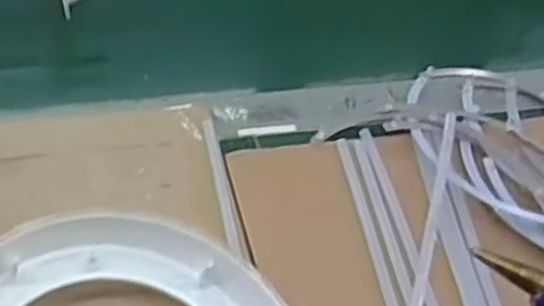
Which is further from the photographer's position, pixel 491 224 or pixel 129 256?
pixel 491 224

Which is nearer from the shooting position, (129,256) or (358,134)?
(129,256)

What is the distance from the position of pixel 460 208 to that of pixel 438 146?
0.05 metres

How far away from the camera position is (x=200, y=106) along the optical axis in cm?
54.8

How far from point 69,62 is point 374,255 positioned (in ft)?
1.77

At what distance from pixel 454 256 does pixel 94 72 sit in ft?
1.83

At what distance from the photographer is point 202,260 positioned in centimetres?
42.9

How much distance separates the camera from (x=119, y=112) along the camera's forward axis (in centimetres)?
53.2

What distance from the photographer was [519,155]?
557mm

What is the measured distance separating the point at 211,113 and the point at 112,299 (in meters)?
0.17

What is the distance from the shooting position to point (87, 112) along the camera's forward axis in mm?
530

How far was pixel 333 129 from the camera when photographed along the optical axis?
55.1cm

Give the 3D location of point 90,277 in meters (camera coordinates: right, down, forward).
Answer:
(-0.107, 0.074, 0.418)

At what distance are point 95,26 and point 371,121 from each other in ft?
1.52

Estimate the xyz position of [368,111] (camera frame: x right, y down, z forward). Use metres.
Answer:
(0.072, -0.033, 0.566)

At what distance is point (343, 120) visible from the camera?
1.834 ft

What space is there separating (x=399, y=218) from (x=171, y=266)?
0.17 m

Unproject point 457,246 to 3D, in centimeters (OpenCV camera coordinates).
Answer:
(12.0, 6.1, 50.8)

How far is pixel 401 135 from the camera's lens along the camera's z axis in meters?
0.55

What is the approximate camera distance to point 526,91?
0.62 metres
